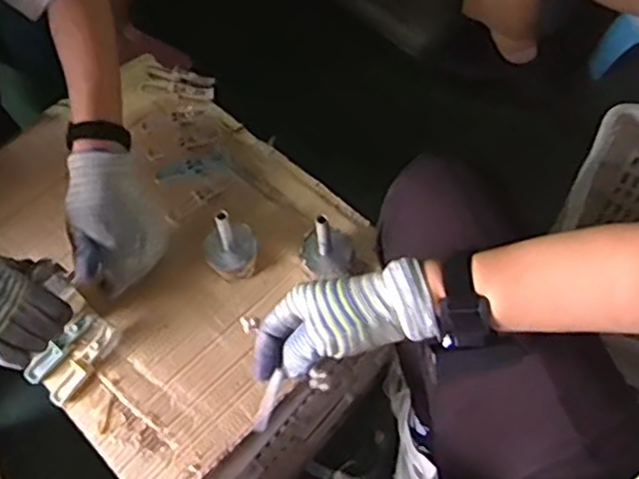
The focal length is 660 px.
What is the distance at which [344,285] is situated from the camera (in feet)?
1.699

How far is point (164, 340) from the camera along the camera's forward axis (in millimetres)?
754

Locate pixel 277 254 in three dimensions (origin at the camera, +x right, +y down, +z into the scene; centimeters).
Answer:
(-5.2, 1.9, 81.4)

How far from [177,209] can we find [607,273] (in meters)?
0.534

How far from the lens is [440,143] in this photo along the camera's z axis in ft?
4.682

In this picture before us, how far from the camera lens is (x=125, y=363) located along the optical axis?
0.735 metres

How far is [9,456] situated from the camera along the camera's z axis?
3.194 feet

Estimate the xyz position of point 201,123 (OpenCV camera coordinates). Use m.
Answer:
(-0.163, -0.160, 0.905)

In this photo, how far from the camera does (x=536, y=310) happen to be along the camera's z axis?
0.485 m

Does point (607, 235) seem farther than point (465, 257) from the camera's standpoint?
No

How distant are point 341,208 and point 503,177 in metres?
0.657

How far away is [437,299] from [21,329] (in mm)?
429

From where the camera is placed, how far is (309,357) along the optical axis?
0.507m

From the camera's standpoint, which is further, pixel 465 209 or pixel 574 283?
pixel 465 209

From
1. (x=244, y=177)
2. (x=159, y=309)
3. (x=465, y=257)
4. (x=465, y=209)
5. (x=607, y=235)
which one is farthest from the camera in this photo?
(x=244, y=177)

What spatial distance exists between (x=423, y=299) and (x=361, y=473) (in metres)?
0.562

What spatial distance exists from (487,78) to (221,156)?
27.42 inches

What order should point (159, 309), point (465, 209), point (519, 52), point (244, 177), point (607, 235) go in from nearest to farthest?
point (607, 235)
point (465, 209)
point (159, 309)
point (244, 177)
point (519, 52)

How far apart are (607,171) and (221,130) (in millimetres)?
627

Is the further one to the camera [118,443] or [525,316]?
[118,443]

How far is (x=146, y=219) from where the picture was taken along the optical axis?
748 millimetres

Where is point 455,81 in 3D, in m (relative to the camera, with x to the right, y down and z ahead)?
(0.280, -0.326, 1.366)

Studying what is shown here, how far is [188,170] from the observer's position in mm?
857
